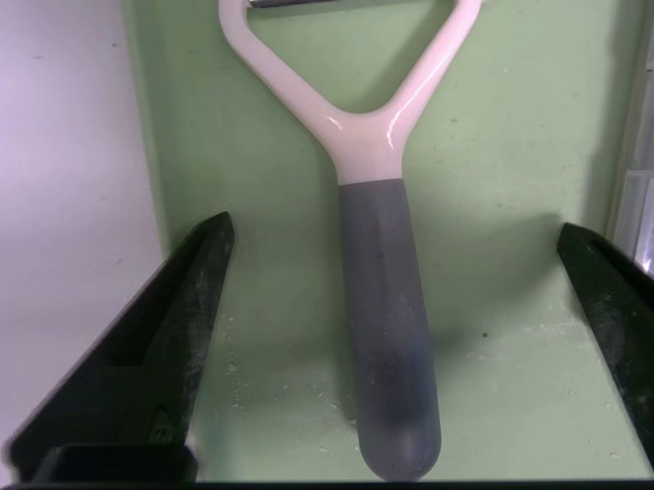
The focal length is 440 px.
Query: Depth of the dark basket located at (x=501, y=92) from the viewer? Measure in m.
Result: I can't answer that: there isn't a dark basket in the photo.
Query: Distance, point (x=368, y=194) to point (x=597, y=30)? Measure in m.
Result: approx. 0.078 m
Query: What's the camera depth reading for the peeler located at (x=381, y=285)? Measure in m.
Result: approx. 0.112 m
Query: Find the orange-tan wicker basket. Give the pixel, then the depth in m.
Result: The camera can't see the orange-tan wicker basket from here.
